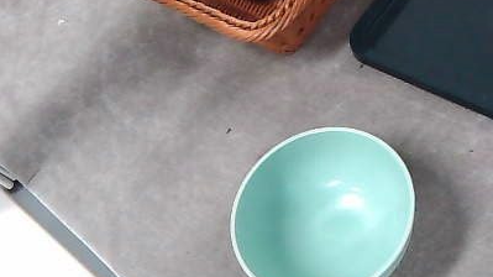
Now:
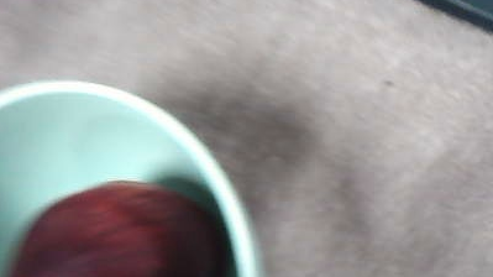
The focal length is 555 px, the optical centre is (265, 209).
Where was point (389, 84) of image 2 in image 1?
[471, 151]
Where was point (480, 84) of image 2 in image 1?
out of view
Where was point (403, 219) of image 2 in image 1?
[475, 210]
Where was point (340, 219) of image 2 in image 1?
[443, 209]
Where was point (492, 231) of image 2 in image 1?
out of view
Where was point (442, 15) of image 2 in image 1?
out of view
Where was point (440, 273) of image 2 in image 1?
out of view
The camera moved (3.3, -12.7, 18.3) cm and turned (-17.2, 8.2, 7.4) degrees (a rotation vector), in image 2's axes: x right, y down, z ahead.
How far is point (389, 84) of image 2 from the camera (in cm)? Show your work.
In image 1: (471, 151)
Lens distortion: small
Without the rotation = (471, 151) rotated by (17.2, -8.2, -7.4) degrees = (377, -45)
Parallax in y = -45 - 84 = -129 px
Pixels from centre = -45 - 209 = -254 px
Depth = (focal length × move down - pixels from centre × move ahead) / parallax = (555 × (-12.7) - (-254) × 18.3) / (-129) = (-7048.5 - (-4648.2)) / (-129) = -2400.3 / (-129) = 18.6 cm
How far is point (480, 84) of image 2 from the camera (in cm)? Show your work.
In image 1: out of view, so can't triangulate
Depth by eye ≈ 17.4 cm
